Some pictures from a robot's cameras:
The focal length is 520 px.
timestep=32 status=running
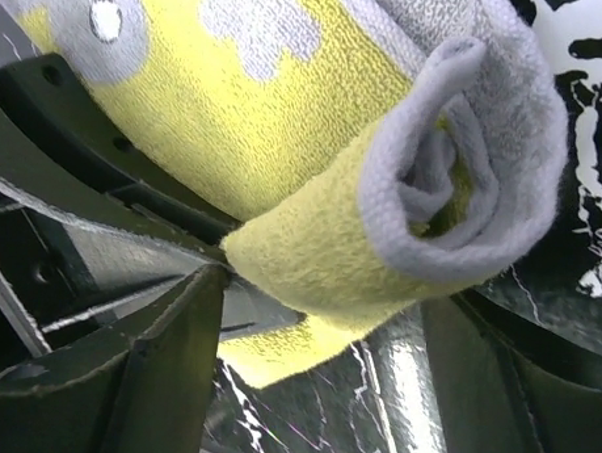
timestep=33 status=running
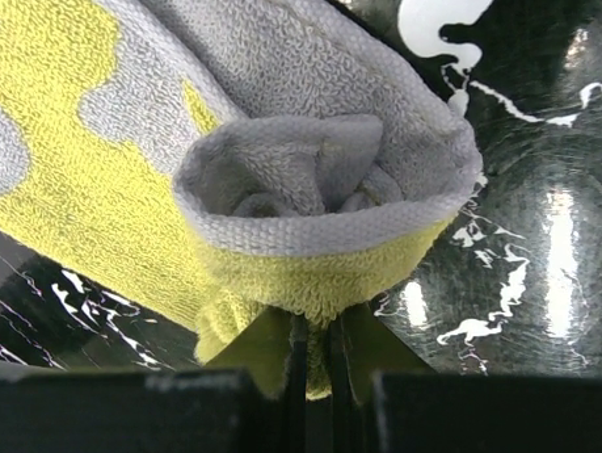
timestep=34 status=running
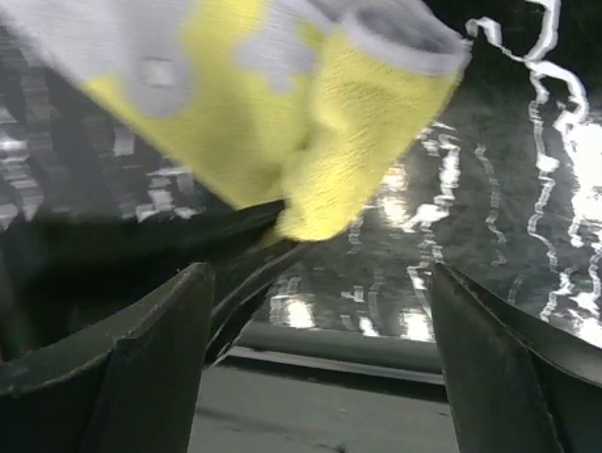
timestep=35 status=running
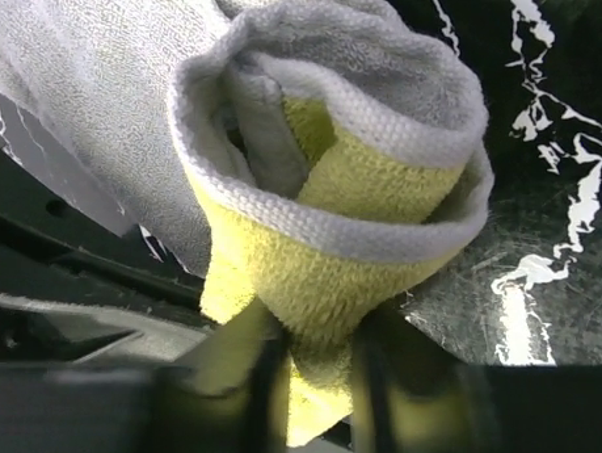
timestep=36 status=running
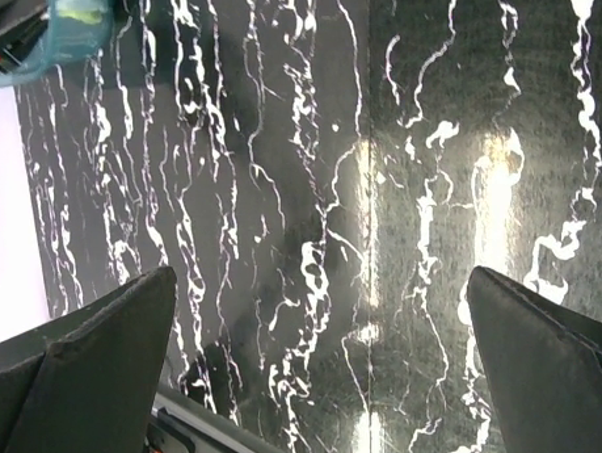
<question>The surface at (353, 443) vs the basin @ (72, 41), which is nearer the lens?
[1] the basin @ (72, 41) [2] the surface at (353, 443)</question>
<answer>2</answer>
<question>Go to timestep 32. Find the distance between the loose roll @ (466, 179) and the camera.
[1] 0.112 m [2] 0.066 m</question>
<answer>1</answer>
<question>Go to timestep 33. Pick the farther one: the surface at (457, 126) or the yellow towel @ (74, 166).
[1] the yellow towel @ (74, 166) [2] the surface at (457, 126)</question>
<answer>1</answer>
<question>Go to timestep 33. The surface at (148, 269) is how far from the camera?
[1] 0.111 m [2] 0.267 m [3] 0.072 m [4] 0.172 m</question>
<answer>4</answer>
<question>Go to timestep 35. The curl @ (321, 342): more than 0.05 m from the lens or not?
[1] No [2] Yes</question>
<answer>2</answer>
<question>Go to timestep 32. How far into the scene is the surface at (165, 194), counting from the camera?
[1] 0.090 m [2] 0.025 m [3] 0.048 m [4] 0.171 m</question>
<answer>4</answer>
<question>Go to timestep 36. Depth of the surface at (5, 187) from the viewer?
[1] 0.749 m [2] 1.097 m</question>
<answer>1</answer>
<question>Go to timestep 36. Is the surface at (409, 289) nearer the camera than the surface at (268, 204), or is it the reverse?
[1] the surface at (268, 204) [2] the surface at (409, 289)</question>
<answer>2</answer>
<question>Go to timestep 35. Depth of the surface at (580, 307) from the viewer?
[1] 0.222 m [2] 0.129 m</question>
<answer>2</answer>
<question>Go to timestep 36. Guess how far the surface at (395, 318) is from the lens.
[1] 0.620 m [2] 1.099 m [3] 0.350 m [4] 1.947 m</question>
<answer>3</answer>
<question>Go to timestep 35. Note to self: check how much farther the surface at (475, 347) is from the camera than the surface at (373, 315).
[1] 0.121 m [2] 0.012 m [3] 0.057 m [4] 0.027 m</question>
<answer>3</answer>
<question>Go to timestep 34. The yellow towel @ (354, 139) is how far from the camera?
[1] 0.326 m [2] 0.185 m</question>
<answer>2</answer>
